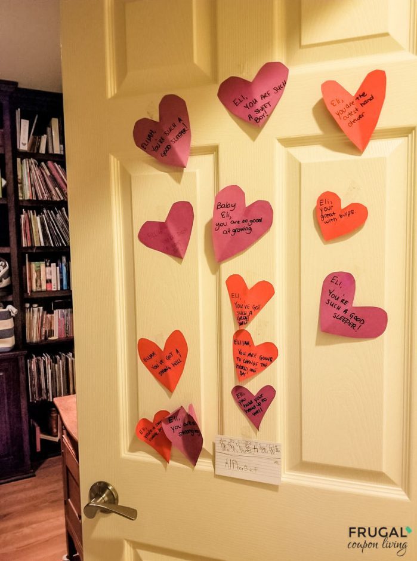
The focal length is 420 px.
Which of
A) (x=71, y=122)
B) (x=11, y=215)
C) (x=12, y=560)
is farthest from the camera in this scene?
(x=11, y=215)

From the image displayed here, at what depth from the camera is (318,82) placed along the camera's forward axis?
769 millimetres

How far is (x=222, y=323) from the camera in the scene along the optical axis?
865 mm

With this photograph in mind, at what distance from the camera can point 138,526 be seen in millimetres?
948

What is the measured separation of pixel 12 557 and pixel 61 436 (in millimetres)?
805

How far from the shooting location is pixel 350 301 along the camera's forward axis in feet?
2.55

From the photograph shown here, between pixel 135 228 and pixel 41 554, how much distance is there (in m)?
2.11

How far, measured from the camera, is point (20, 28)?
2.16 metres

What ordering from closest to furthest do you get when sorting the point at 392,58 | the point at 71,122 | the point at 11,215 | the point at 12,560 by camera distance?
the point at 392,58
the point at 71,122
the point at 12,560
the point at 11,215

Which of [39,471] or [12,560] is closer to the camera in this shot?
[12,560]

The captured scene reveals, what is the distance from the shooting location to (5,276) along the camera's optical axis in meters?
2.92

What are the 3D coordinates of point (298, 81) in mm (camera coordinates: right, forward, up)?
(168, 780, 370)

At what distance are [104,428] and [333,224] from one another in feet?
2.22

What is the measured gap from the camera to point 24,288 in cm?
305

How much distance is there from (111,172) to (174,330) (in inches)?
14.6

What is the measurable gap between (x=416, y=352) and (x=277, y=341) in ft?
0.81

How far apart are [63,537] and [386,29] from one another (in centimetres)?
266

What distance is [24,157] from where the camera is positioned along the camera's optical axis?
306 cm

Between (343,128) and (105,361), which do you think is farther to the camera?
(105,361)

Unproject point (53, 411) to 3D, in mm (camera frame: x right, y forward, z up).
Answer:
(-1168, 3158, -988)

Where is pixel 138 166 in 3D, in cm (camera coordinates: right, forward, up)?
(-15, 90, 24)

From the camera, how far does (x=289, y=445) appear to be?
2.78ft

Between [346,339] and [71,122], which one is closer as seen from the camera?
[346,339]
